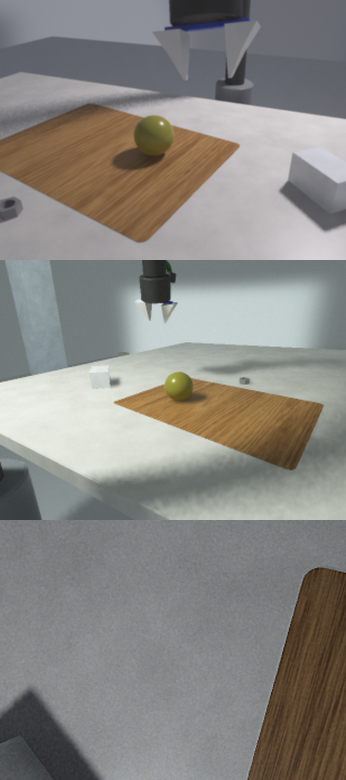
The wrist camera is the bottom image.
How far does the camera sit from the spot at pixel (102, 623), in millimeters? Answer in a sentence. The range from the camera to the spot at pixel (102, 623) is 277 mm.
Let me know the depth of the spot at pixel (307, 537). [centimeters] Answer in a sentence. The z-distance from the camera to the spot at pixel (307, 537) is 24.7 cm.
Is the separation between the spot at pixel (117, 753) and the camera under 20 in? Yes
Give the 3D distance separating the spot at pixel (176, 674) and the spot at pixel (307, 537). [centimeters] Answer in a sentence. The distance of the spot at pixel (176, 674) from the spot at pixel (307, 537) is about 12.1 cm.
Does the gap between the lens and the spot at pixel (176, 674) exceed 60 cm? No
